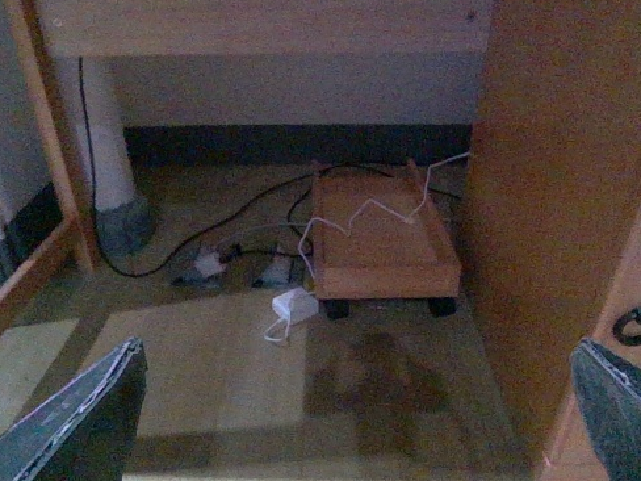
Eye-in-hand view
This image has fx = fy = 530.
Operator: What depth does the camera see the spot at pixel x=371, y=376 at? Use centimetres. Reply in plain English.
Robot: The estimated depth of the spot at pixel x=371, y=376 from the camera is 83 cm.
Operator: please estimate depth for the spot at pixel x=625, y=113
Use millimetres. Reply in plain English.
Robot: In camera coordinates, the spot at pixel x=625, y=113 has a depth of 444 mm.
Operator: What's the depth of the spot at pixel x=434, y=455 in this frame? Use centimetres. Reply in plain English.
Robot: The spot at pixel x=434, y=455 appears at a camera distance of 71 cm.
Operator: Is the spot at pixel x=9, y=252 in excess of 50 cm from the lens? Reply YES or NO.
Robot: YES
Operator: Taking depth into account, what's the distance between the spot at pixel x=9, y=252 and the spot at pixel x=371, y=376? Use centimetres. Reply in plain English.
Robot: Measured in 3D, the distance from the spot at pixel x=9, y=252 to the spot at pixel x=371, y=376 is 71 cm.
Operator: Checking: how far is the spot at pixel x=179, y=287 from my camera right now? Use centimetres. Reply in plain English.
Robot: From where the picture was taken, the spot at pixel x=179, y=287 is about 101 cm away.
